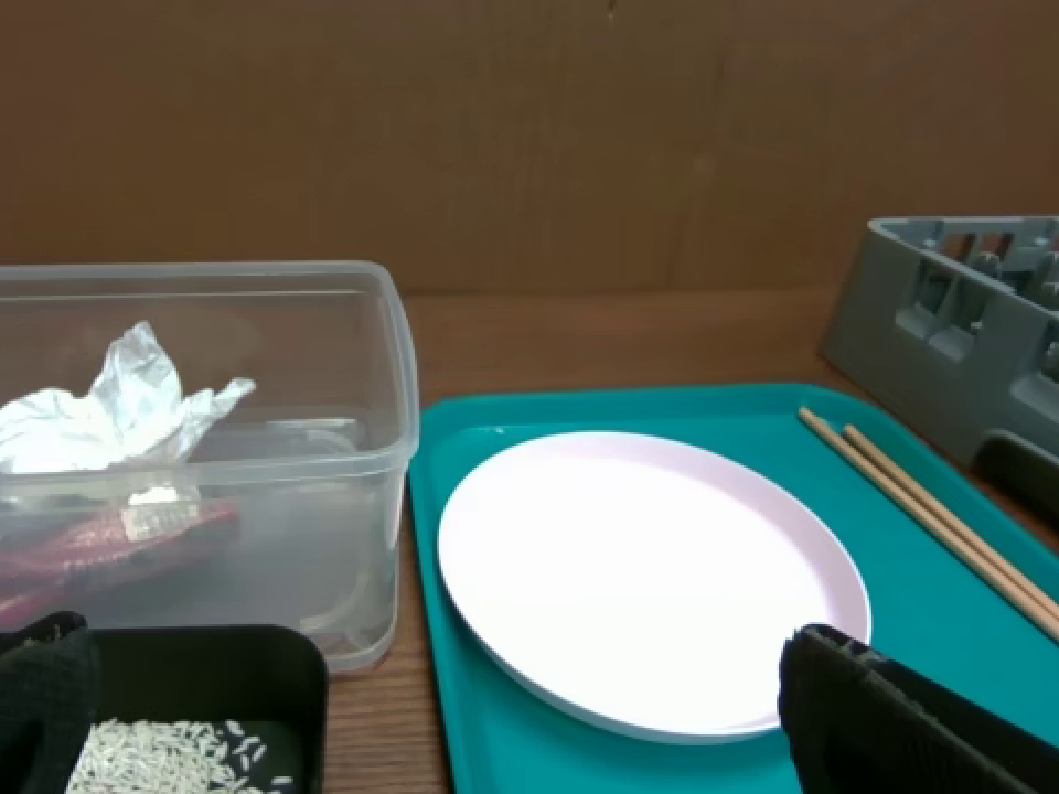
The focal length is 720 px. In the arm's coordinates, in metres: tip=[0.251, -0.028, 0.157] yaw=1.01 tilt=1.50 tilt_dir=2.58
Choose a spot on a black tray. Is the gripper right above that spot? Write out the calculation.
Black tray: at (243, 673)
Going straight down, the gripper lands: below the picture
Offset right in the picture ~ -0.064 m
Offset up in the picture ~ 0.105 m
Picture right, in the arm's axes = (cos(yaw), sin(yaw)) = (cos(1.01), sin(1.01)) = (0.532, 0.847)
Picture up, in the arm's axes = (-sin(yaw), cos(yaw)) = (-0.847, 0.532)
Move = offset right * picture right + offset up * picture up = -0.064 * (0.532, 0.847) + 0.105 * (-0.847, 0.532) = (-0.123, 0.002) m
Goal = tip + move = (0.251, -0.028) + (-0.123, 0.002) = (0.128, -0.026) m
Length of the move = sqrt((-0.123)**2 + 0.002**2) = 0.123 m
Lined up (within 0.02 m)? 0.123 >= 0.02, so no
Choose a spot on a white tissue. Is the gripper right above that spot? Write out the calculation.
White tissue: at (129, 426)
Going straight down, the gripper lands: below the picture
Offset right in the picture ~ -0.145 m
Offset up in the picture ~ 0.224 m
Picture right, in the arm's axes = (cos(yaw), sin(yaw)) = (cos(1.01), sin(1.01)) = (0.532, 0.847)
Picture up, in the arm's axes = (-sin(yaw), cos(yaw)) = (-0.847, 0.532)
Move = offset right * picture right + offset up * picture up = -0.145 * (0.532, 0.847) + 0.224 * (-0.847, 0.532) = (-0.267, -0.004) m
Goal = tip + move = (0.251, -0.028) + (-0.267, -0.004) = (-0.016, -0.032) m
Length of the move = sqrt((-0.267)**2 + (-0.004)**2) = 0.267 m
Lined up (within 0.02 m)? 0.267 >= 0.02, so no
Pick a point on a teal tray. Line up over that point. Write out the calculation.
Teal tray: at (949, 629)
Going straight down, the gripper lands: below the picture
Offset right in the picture ~ 0.237 m
Offset up in the picture ~ 0.158 m
Picture right, in the arm's axes = (cos(yaw), sin(yaw)) = (cos(1.01), sin(1.01)) = (0.532, 0.847)
Picture up, in the arm's axes = (-sin(yaw), cos(yaw)) = (-0.847, 0.532)
Move = offset right * picture right + offset up * picture up = 0.237 * (0.532, 0.847) + 0.158 * (-0.847, 0.532) = (-0.008, 0.285) m
Goal = tip + move = (0.251, -0.028) + (-0.008, 0.285) = (0.243, 0.257) m
Length of the move = sqrt((-0.008)**2 + 0.285**2) = 0.285 m
Lined up already (within 0.02 m)? 0.285 >= 0.02, so no
